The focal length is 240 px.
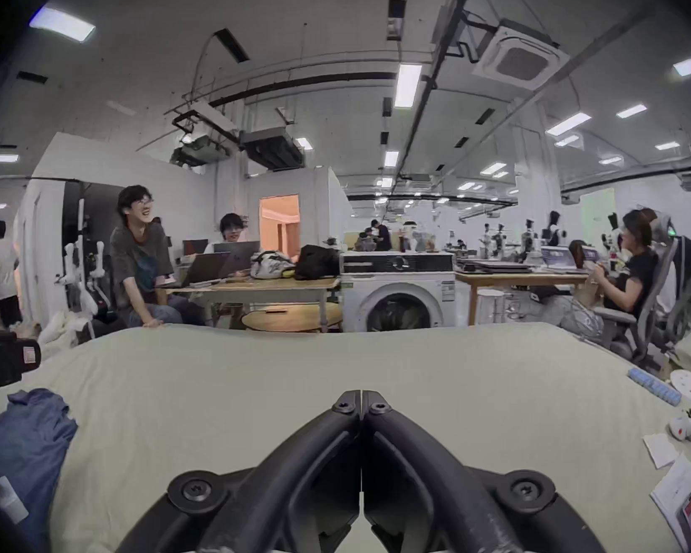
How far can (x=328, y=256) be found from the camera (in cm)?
114.8

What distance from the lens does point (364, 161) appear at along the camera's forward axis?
7.992 metres

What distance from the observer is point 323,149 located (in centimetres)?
787.7

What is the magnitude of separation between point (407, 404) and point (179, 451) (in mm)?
428

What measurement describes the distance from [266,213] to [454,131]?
22.236ft

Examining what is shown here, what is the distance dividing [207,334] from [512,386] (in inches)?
41.94

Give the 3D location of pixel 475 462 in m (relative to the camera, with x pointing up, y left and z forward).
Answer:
(-0.267, -0.184, 0.236)

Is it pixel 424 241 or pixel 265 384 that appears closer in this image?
pixel 265 384

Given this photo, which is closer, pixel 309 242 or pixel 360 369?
pixel 360 369

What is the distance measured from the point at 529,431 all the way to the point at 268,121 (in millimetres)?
7856

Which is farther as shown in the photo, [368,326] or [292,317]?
[292,317]

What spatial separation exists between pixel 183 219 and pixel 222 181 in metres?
1.467

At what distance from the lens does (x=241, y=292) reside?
3.478 ft

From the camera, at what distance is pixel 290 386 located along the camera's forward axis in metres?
0.504

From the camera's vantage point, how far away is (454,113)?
564.0 centimetres

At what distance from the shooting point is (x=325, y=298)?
48.41 inches

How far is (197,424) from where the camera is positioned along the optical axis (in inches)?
13.04

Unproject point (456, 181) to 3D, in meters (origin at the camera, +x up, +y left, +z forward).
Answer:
(3.460, -3.913, 7.487)

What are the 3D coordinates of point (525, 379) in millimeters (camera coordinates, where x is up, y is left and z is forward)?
(-243, -431, 425)

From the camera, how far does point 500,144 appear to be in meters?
5.559

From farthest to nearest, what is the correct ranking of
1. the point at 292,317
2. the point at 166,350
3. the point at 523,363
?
1. the point at 292,317
2. the point at 166,350
3. the point at 523,363

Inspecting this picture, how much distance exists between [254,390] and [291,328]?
2.843 feet

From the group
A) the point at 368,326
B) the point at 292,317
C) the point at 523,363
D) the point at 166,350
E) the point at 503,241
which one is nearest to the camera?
the point at 523,363
